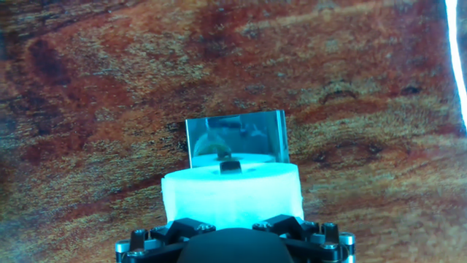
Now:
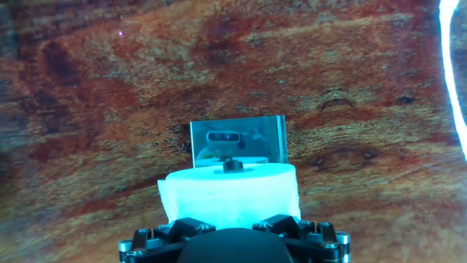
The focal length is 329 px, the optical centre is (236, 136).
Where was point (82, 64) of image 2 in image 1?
[70, 62]
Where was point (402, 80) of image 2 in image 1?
[407, 69]
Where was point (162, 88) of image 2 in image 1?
[155, 84]
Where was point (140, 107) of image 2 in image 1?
[133, 105]
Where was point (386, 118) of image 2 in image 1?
[391, 110]
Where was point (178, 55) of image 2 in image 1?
[171, 49]
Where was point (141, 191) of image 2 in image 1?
[137, 192]
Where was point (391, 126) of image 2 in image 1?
[396, 118]
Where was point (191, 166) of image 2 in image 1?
[188, 166]
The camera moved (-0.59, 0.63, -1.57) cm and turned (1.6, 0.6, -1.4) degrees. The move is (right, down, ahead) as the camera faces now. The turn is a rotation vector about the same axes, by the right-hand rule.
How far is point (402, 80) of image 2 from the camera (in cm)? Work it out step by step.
In image 1: (407, 69)
Lens distortion: small
Without the rotation = (407, 69) rotated by (-1.6, -0.6, 1.4) degrees = (403, 83)
Parallax in y = 83 - 80 = 3 px, too small to triangulate
Estimated depth: about 36.3 cm
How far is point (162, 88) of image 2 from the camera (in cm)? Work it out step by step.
In image 1: (155, 84)
Lens distortion: small
Without the rotation = (155, 84) rotated by (-1.6, -0.6, 1.4) degrees = (153, 91)
Parallax in x = 153 - 162 = -9 px, too small to triangulate
Estimated depth: about 35.8 cm
